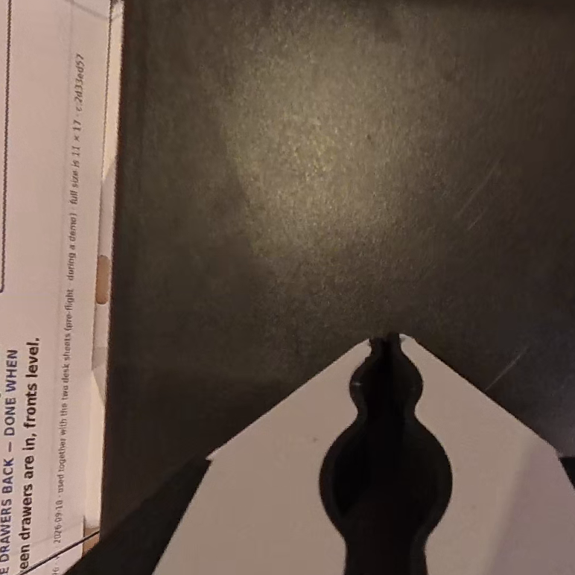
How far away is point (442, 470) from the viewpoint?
90mm

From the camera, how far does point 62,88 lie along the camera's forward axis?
0.26 meters

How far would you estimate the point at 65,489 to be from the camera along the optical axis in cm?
26.3

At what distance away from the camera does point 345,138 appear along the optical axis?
0.519 feet

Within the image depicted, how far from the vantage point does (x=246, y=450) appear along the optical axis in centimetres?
9.8

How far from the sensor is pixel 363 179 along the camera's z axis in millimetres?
156

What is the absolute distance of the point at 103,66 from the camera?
272 millimetres

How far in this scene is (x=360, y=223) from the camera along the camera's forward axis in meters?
0.16
